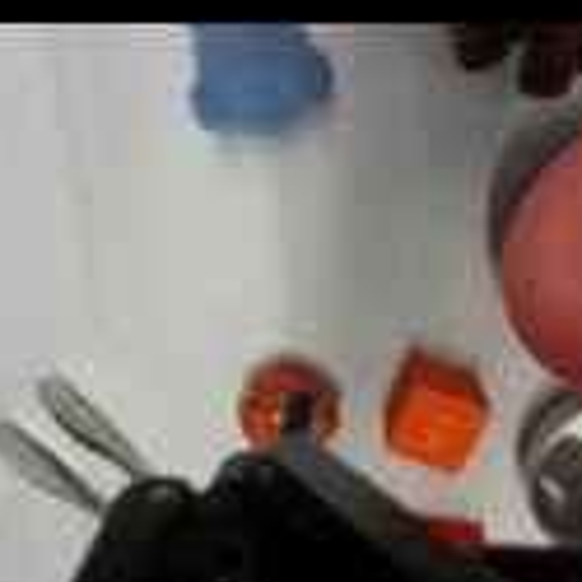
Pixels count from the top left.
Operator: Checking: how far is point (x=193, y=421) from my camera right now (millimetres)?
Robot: Somewhere near 446 millimetres.
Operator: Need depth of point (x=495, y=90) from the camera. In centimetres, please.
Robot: Looks like 34.9 centimetres.
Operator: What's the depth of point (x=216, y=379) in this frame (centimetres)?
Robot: Around 43.3 centimetres.
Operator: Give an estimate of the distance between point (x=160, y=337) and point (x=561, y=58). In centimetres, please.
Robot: Just about 32.3 centimetres.
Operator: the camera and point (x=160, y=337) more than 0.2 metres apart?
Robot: yes
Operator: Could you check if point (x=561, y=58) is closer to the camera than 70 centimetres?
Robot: yes
